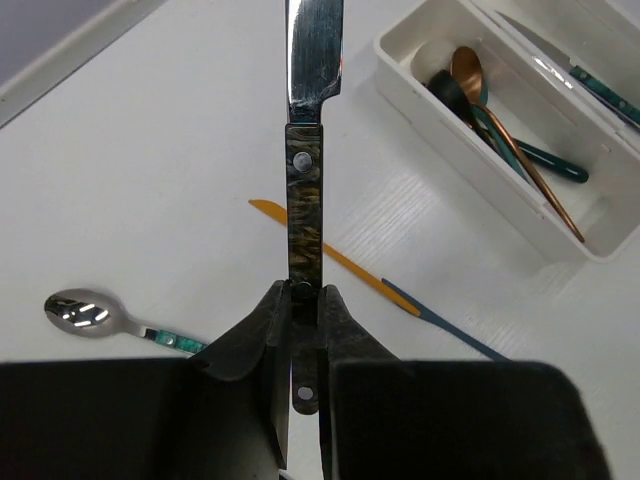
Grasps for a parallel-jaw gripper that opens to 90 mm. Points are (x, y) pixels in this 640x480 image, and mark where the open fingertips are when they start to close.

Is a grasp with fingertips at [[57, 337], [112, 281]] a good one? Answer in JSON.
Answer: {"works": true}

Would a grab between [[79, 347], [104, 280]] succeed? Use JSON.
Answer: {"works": true}

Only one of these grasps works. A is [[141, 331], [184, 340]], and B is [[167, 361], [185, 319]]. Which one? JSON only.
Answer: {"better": "B", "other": "too_narrow"}

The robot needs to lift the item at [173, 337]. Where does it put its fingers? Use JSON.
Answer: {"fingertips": [[162, 357], [176, 319]]}

